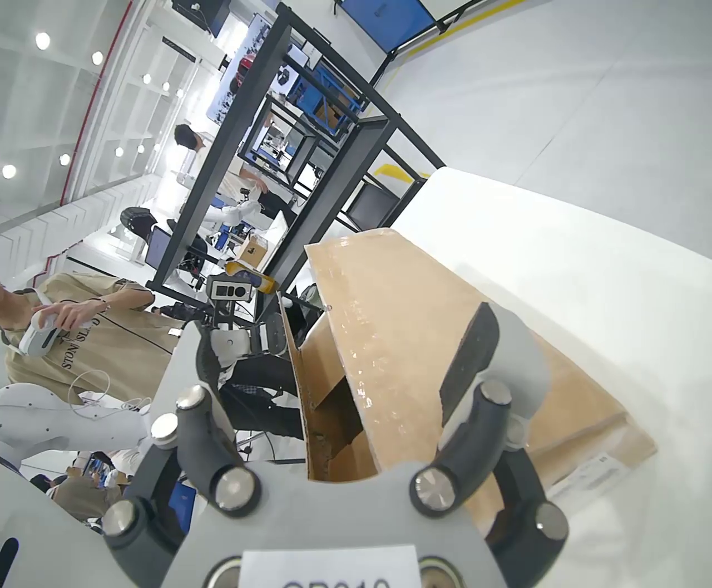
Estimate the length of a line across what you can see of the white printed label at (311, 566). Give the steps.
Physical span ≈ 3.2 cm
Endpoints: (241, 566), (418, 566)
Span in the image = 418 − 241 = 177 px
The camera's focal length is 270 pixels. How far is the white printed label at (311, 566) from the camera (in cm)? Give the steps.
Distance = focal length × physical span ÷ span in the image = 270 × 3.2 ÷ 177 = 4.9 cm
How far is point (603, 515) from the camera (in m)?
0.200
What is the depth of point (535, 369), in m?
0.075
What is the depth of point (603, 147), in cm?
93.1
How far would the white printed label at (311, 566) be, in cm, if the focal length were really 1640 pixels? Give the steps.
Distance = focal length × physical span ÷ span in the image = 1640 × 3.2 ÷ 177 = 29.6 cm
